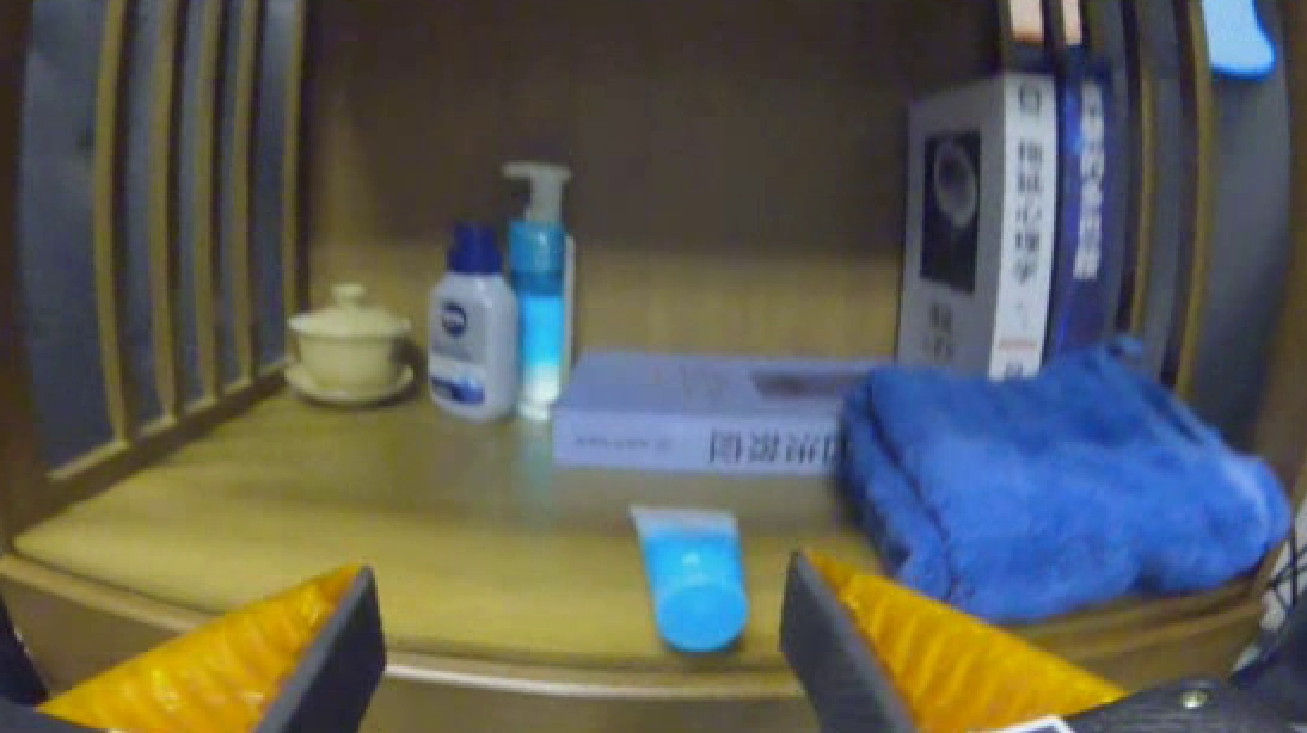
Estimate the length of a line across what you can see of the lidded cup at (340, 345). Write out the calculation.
Physical size ≈ 8.7 cm
Opposite edges: (287, 345), (414, 345)
Apparent size = 414 − 287 = 127 px
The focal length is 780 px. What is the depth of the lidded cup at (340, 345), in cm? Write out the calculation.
Distance = focal length × physical size ÷ apparent size = 780 × 8.7 ÷ 127 = 53.4 cm
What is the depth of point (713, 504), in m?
0.366
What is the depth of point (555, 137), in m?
0.571
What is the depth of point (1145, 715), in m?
0.063
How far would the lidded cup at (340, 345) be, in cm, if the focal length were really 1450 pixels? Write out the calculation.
Distance = focal length × physical size ÷ apparent size = 1450 × 8.7 ÷ 127 = 99.3 cm
